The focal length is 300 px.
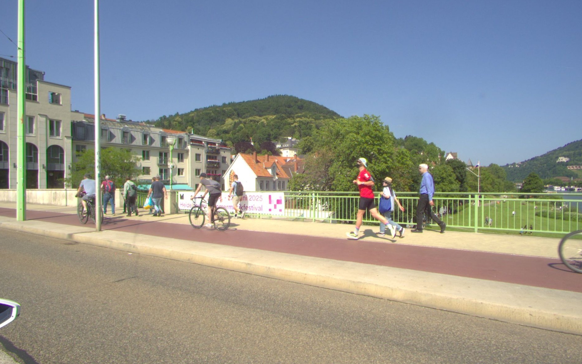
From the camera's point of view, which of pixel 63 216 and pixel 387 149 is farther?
pixel 387 149

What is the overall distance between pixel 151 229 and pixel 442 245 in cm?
818

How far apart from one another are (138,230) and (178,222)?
6.71ft

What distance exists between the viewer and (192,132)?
206 feet

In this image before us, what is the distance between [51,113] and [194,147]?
21760mm

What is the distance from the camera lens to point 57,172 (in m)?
44.3

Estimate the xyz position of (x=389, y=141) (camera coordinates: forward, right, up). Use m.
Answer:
(33.16, 10.72, 4.26)

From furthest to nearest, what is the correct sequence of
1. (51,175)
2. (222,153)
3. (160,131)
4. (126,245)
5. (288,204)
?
(222,153) > (160,131) > (51,175) > (288,204) > (126,245)

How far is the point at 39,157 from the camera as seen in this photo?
129ft

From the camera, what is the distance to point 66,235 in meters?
9.16

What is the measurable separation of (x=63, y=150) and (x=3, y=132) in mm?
6372

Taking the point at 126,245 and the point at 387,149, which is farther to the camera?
the point at 387,149

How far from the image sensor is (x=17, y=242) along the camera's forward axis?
28.1 feet

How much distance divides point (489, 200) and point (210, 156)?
62867 millimetres

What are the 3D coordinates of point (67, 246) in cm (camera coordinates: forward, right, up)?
(790, -587, -164)

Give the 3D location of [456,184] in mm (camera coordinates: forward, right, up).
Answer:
(78345, 42574, -558)

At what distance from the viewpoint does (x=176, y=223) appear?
1063 cm

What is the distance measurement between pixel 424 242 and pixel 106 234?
8464 mm

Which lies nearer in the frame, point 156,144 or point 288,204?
point 288,204

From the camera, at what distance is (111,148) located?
39412 millimetres

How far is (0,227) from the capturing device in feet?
38.6

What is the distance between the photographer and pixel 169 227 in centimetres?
973

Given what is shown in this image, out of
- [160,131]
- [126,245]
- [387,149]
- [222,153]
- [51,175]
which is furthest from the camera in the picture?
[222,153]
